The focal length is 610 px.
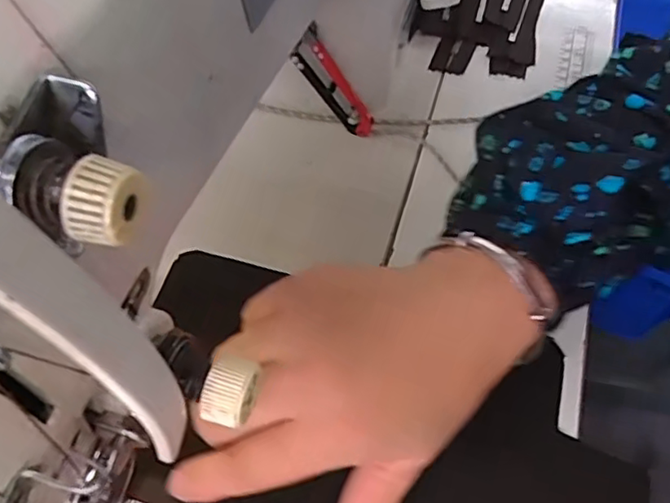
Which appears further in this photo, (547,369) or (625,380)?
(625,380)

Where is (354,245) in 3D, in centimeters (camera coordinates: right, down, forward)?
(1.1, -0.3, 35.3)

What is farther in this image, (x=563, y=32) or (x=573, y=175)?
(x=563, y=32)

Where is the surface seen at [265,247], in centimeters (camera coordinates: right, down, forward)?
(-4.0, -0.2, 34.9)

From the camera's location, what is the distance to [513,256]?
0.824 feet

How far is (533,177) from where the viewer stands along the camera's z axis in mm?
262

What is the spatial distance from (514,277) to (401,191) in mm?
137

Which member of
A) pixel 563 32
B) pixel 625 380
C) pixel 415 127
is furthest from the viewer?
pixel 625 380

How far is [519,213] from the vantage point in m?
0.259

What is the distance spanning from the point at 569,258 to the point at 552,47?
24.1 centimetres

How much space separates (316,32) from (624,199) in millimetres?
190

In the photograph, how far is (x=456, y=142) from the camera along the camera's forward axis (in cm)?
38.8

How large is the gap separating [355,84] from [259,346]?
199mm

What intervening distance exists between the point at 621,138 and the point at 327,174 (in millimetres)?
168

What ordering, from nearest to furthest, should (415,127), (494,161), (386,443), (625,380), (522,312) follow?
(386,443)
(522,312)
(494,161)
(415,127)
(625,380)

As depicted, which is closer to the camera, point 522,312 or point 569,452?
point 522,312

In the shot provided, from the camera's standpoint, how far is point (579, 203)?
0.825ft

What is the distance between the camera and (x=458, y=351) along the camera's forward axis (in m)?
0.234

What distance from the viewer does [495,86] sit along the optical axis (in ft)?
1.362

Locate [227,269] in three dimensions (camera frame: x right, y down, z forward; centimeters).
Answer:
(-6.0, 1.0, 34.0)

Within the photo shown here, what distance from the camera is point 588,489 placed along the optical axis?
0.923ft

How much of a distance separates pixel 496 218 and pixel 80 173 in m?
0.195

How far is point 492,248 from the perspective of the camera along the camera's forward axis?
0.830ft
